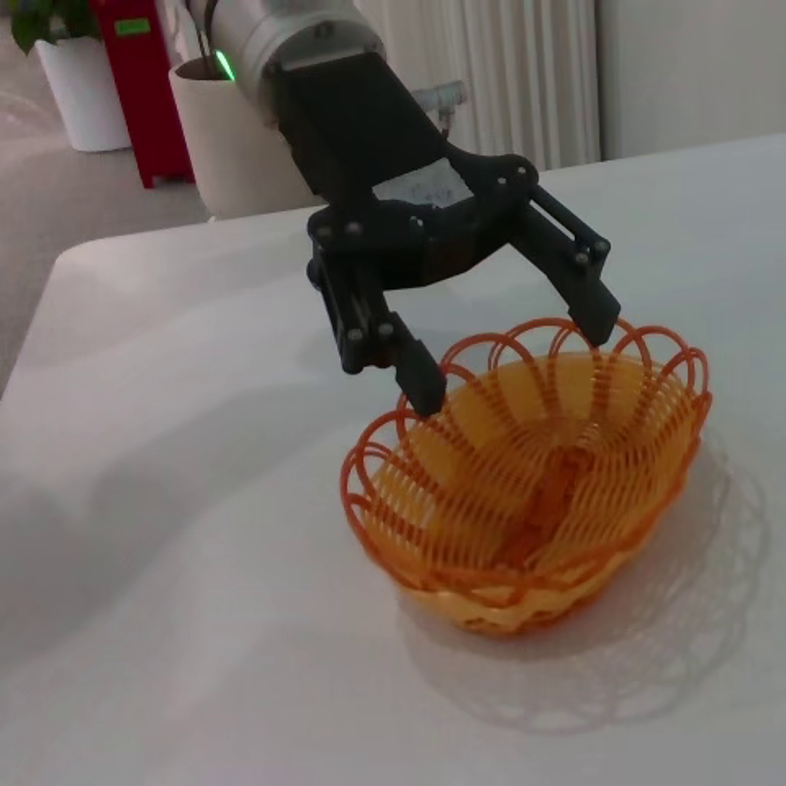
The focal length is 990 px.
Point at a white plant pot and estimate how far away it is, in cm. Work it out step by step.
Pixel: (74, 84)
Endpoints: (67, 39), (99, 151)
Span in pixels = sqrt((99 - 67)^2 + (151 - 39)^2) = 116 px
Physical span: about 28.7 cm
Distance from the camera = focal length * physical span / span in pixels = 990 * 28.7 / 116 = 244.9 cm
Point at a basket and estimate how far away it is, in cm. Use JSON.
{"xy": [541, 493], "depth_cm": 39.2}
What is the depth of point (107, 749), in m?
0.311
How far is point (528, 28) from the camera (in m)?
1.578
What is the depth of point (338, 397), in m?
0.488
